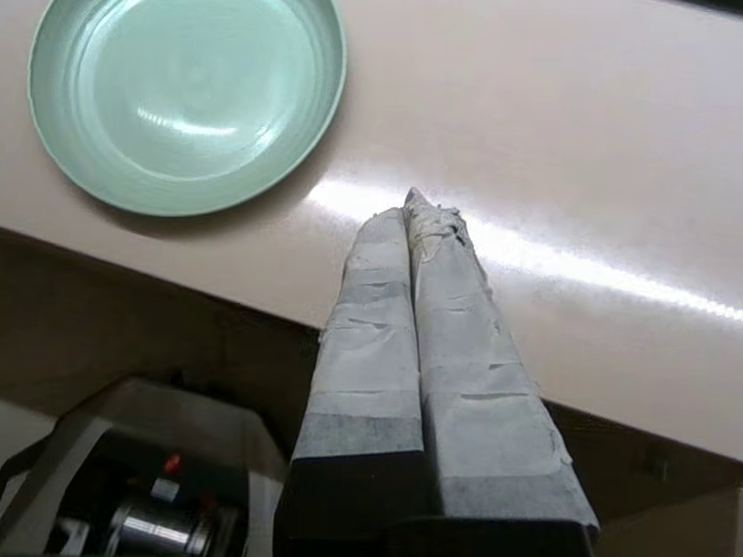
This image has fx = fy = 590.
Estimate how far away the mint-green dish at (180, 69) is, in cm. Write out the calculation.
True size ≈ 19.3 cm
Endpoints: (29, 69), (345, 69)
Size in pixels = 345 - 29 = 316 px
Distance = focal length * true size / size in pixels = 590 * 19.3 / 316 = 36.0 cm
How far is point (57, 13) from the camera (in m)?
0.363
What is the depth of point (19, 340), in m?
1.199
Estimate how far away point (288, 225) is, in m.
0.358
